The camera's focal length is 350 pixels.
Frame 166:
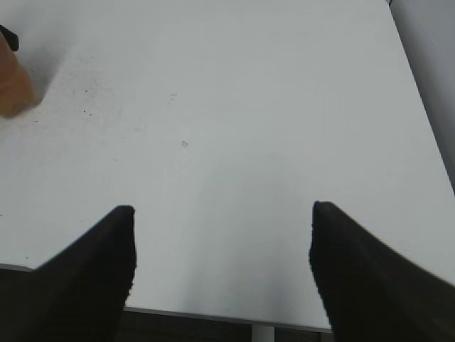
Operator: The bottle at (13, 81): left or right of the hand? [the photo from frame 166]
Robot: I'm going with left.
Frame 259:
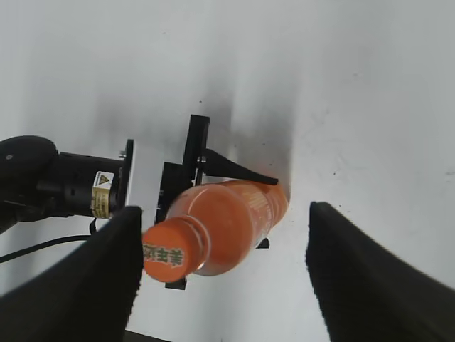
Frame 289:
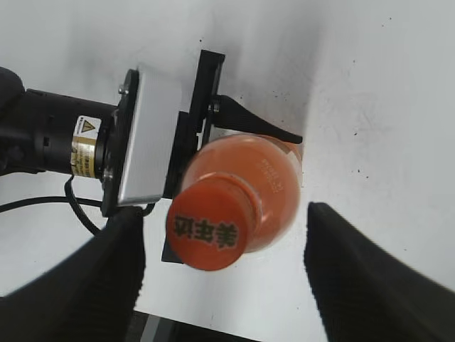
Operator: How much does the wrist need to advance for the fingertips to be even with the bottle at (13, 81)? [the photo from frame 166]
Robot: Close to 28.1 centimetres.
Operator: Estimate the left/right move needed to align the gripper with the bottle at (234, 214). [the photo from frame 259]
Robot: Something like 0.7 centimetres right.
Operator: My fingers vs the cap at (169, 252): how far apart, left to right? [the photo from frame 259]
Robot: 2.6 centimetres left.
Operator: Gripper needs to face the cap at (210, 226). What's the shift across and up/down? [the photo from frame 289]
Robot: Just 0.5 centimetres left and 0.8 centimetres up.
